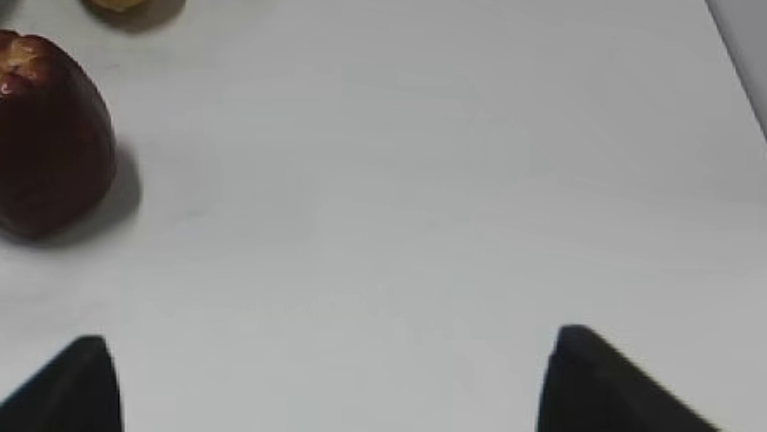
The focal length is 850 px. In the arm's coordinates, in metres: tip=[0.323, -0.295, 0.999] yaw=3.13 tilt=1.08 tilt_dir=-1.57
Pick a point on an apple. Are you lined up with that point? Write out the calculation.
Apple: at (26, 132)
Where the gripper would land if lowered vertically: below the picture
Offset right in the picture ≈ -0.118 m
Offset up in the picture ≈ 0.181 m
Picture right, in the arm's axes = (cos(yaw), sin(yaw)) = (cos(3.13), sin(3.13)) = (-1.000, 0.012)
Picture up, in the arm's axes = (-sin(yaw), cos(yaw)) = (-0.012, -1.000)
Move = offset right × picture right + offset up × picture up = -0.118 × (-1.000, 0.012) + 0.181 × (-0.012, -1.000) = (0.116, -0.182) m
Target = tip + move = (0.323, -0.295) + (0.116, -0.182) = (0.439, -0.477) m
Length of the move = √(0.116² + (-0.182)²) = 0.216 m
Lined up (within 0.02 m)? 0.216 ≥ 0.02, so no
